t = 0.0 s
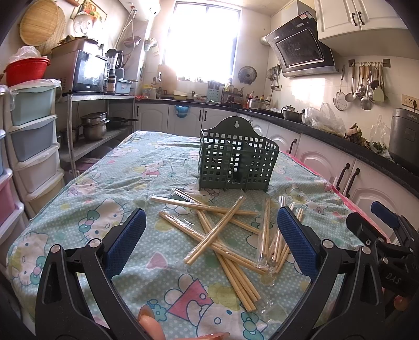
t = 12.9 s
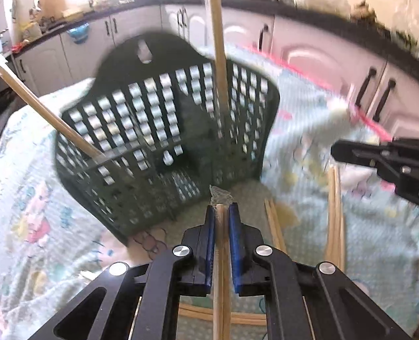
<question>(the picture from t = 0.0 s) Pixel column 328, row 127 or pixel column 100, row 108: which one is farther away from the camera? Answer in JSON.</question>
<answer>{"answer": "pixel column 100, row 108"}</answer>
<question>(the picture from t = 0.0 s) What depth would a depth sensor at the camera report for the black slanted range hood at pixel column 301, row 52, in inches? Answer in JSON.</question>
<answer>{"answer_in": 43.4}</answer>
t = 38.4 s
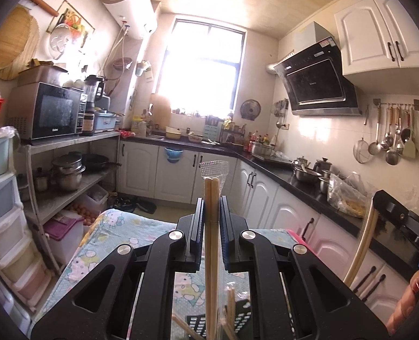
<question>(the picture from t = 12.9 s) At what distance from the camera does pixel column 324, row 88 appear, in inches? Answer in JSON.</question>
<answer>{"answer_in": 15.2}</answer>
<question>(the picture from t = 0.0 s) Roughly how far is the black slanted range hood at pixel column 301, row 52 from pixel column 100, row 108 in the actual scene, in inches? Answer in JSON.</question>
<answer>{"answer_in": 88.6}</answer>
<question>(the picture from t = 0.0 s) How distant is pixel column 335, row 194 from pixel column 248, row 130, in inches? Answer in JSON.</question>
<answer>{"answer_in": 14.1}</answer>
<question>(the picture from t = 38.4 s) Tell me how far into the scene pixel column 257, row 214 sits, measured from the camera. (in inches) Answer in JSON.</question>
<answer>{"answer_in": 46.5}</answer>
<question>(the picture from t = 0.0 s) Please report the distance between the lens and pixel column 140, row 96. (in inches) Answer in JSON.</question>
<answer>{"answer_in": 64.8}</answer>
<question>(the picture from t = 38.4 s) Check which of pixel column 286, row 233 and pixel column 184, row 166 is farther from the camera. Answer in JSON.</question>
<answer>{"answer": "pixel column 184, row 166"}</answer>
